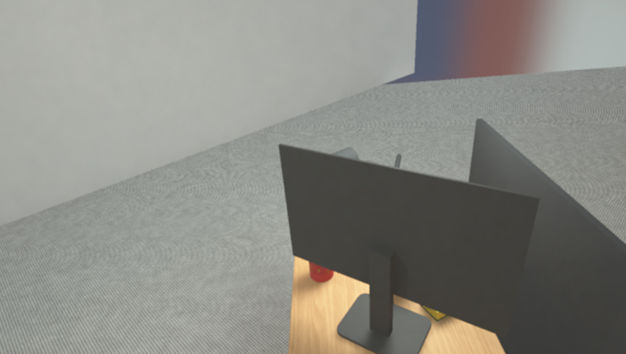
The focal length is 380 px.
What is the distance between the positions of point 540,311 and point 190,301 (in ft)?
5.662

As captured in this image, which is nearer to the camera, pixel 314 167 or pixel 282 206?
pixel 314 167

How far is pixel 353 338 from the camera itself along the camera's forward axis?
101.1 cm

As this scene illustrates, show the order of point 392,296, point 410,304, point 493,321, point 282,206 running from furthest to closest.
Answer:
1. point 282,206
2. point 410,304
3. point 392,296
4. point 493,321

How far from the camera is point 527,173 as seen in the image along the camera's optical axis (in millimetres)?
1104

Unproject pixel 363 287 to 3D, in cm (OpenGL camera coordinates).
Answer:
(15.6, -34.2, -118.1)

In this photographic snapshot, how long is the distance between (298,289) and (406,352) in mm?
378

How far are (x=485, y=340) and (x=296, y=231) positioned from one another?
22.32 inches

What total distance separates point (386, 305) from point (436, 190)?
1.176 feet

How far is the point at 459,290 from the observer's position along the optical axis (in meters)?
0.840

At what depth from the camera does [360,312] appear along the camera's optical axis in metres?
1.087

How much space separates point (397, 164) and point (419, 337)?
30.29 inches

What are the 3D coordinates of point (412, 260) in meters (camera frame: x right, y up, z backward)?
(0.230, -0.192, -0.878)

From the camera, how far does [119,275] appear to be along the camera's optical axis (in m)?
2.377

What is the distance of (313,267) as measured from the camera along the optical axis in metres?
1.188

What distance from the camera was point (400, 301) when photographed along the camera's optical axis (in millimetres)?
1123

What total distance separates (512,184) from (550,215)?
0.208 m

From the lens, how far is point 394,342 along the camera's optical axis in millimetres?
991

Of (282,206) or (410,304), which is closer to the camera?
(410,304)

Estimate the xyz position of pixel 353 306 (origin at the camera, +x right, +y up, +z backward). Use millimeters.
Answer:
(116, -375, -1106)

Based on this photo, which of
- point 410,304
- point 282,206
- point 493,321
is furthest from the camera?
point 282,206

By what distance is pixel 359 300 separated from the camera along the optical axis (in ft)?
3.691
